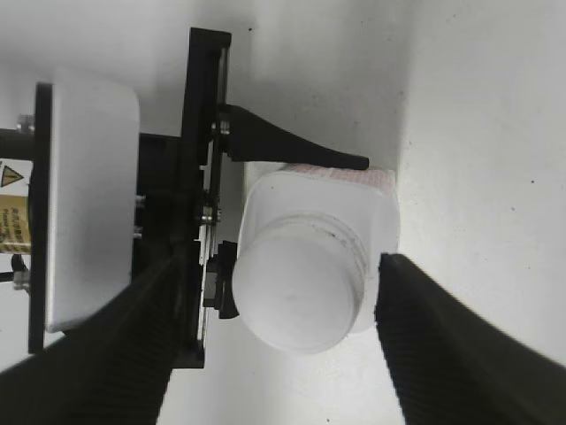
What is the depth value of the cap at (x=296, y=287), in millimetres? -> Approx. 121 millimetres
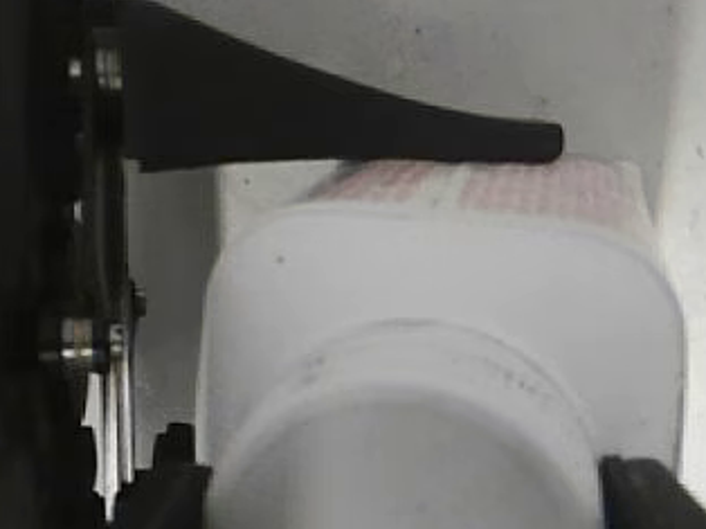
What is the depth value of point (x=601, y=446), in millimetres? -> Approx. 112 millimetres
